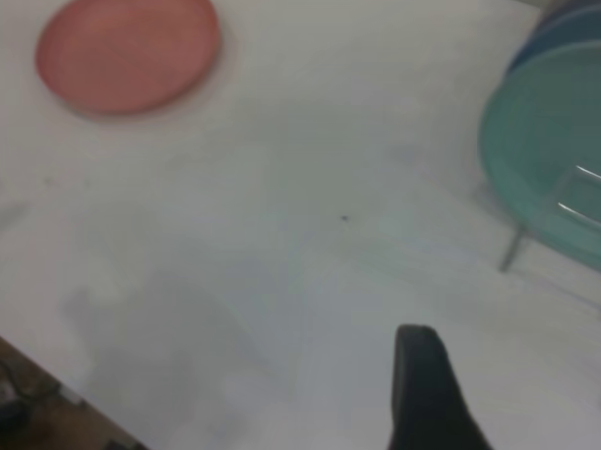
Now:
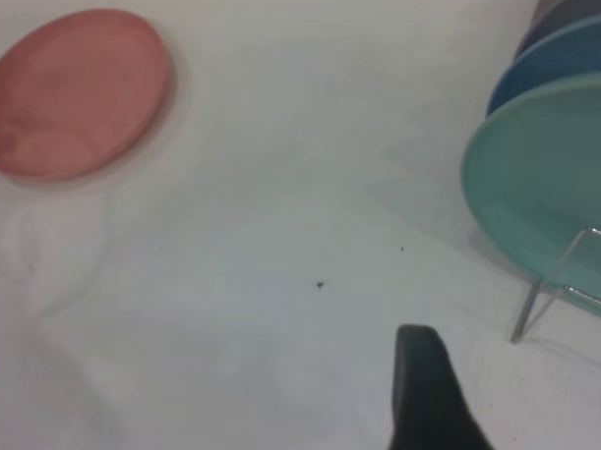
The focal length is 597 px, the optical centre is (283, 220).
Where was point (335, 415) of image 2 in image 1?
[352, 316]
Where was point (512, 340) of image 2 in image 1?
[501, 270]
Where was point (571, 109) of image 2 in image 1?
[577, 69]
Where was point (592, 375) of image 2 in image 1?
[561, 300]
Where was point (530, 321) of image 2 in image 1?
[515, 257]
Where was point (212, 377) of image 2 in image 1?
[248, 281]
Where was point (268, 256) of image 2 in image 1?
[300, 192]
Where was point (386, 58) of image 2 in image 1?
[408, 49]
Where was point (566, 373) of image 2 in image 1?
[541, 297]
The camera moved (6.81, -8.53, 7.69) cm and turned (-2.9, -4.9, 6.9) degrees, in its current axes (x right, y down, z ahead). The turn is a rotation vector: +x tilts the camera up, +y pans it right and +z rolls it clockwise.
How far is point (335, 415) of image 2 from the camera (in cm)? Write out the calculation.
In image 1: (352, 316)
Lens distortion: small
Corrected for the turn = (352, 316) rotated by (2.9, 4.9, -6.9) degrees = (413, 274)
Shift in y = 274 - 415 = -141 px
Pixels from centre = 274 - 220 = 54 px
Depth = (focal length * move down - pixels from centre * move ahead) / shift = (597 * (-8.53) - 54 * 7.69) / (-141) = (-5092.41 - 415.26) / (-141) = -5507.67 / (-141) = 39.1 cm
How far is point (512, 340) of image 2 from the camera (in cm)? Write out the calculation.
In image 1: (501, 270)
Lens distortion: small
Corrected for the turn = (501, 270) rotated by (2.9, 4.9, -6.9) degrees = (563, 210)
Shift in y = 210 - 340 = -130 px
Pixels from centre = 210 - 220 = -10 px
Depth = (focal length * move down - pixels from centre * move ahead) / shift = (597 * (-8.53) - (-10) * 7.69) / (-130) = (-5092.41 - (-76.9)) / (-130) = -5015.51 / (-130) = 38.6 cm
